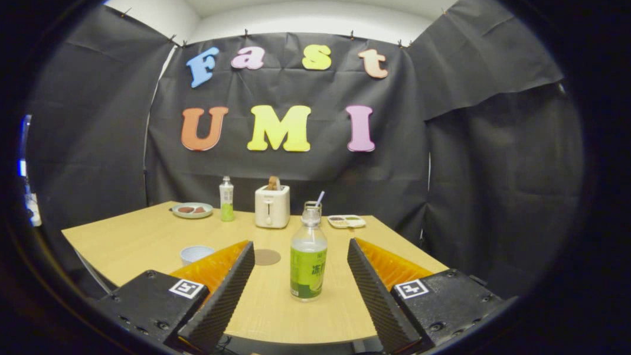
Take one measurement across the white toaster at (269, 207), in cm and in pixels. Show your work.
Real size ≈ 13.3 cm
Edges: (255, 207), (289, 207)
Apparent size = 289 − 255 = 34 px
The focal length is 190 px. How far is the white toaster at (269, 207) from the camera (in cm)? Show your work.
Depth = focal length × real size / apparent size = 190 × 13.3 / 34 = 74.3 cm
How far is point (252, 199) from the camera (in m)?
0.99
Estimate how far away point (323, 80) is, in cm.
104.9
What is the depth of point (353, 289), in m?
0.30
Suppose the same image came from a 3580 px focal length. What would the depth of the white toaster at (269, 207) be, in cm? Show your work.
Depth = focal length × real size / apparent size = 3580 × 13.3 / 34 = 1400.4 cm
